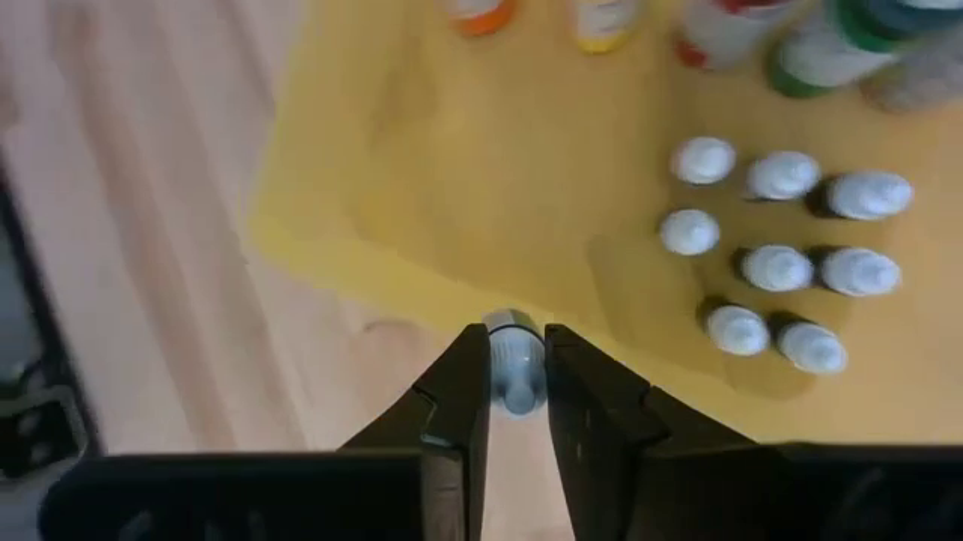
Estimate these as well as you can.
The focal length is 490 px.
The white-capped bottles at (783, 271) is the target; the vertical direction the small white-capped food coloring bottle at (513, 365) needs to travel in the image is up.
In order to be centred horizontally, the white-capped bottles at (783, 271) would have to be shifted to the left.
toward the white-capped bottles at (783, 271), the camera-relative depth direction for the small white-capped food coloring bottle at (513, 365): farther
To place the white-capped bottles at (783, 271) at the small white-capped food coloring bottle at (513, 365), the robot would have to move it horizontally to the left in the image.
